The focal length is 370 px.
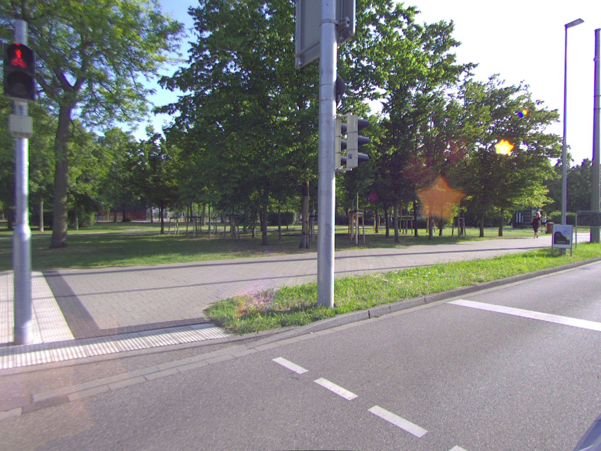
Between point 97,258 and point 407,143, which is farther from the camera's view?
point 407,143

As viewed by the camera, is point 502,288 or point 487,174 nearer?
point 502,288

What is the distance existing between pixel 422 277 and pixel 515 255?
20.1ft

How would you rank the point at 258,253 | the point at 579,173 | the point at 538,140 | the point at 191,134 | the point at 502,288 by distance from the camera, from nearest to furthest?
the point at 502,288, the point at 258,253, the point at 191,134, the point at 538,140, the point at 579,173

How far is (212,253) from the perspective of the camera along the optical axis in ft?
40.5

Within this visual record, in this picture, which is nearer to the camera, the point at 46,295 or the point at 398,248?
the point at 46,295

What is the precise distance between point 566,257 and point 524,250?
144cm

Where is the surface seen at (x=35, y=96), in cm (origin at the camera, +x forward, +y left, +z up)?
(420, 289, 136)

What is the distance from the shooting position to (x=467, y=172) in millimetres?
21458

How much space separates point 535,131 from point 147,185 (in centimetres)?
2664

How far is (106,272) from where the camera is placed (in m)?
8.54

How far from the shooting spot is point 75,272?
340 inches

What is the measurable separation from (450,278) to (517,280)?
208cm

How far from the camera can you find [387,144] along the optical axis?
1742cm

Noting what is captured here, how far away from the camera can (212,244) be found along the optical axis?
54.8 feet

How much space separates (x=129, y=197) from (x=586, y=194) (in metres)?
79.5

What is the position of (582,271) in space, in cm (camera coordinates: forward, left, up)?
(1035, -813, -129)

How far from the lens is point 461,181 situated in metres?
22.2

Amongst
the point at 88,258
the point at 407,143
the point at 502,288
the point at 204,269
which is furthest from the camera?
the point at 407,143

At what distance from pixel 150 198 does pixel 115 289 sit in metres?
23.4

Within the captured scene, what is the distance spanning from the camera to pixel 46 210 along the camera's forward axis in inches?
1508

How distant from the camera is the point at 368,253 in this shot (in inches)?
494

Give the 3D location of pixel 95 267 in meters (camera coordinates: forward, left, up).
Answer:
(9.27, 4.93, -0.97)
